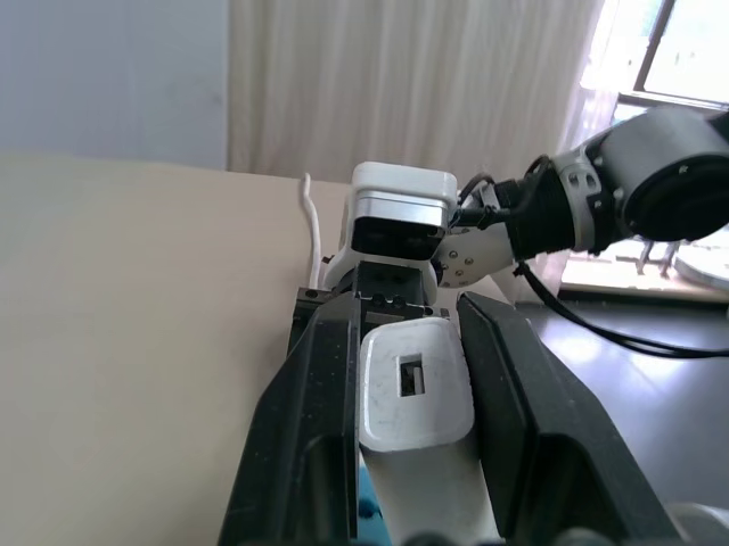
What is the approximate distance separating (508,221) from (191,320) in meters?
0.215

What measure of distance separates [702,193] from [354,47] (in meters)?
1.262

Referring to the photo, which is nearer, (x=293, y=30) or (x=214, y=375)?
(x=214, y=375)

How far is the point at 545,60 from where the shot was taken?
138.9 cm

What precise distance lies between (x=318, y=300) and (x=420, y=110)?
1.320 metres

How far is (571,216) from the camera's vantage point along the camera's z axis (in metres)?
0.278

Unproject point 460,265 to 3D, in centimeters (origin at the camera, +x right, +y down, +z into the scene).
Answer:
(6.5, -0.6, 30.5)

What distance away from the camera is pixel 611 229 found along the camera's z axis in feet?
0.918

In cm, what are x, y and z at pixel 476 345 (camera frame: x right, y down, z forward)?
(2.1, 1.3, 8.2)

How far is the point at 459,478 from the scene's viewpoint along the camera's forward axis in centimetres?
7.8

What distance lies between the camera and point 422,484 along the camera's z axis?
0.078 meters

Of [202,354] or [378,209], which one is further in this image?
[202,354]

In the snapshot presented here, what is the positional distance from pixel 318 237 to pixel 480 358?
0.389 metres

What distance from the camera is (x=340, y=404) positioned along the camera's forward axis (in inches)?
2.52

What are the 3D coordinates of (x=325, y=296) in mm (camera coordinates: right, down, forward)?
(-21, 12, 237)

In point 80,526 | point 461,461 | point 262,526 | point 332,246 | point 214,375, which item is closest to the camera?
point 262,526

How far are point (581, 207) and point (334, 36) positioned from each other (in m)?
1.245

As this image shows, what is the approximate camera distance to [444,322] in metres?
0.095

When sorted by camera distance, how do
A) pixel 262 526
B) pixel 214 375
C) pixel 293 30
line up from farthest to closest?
pixel 293 30 → pixel 214 375 → pixel 262 526

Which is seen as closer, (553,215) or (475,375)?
(475,375)

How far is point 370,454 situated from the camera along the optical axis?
0.076 m

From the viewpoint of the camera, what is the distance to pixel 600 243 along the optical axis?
0.288 metres

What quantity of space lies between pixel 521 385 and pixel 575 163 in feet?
0.842
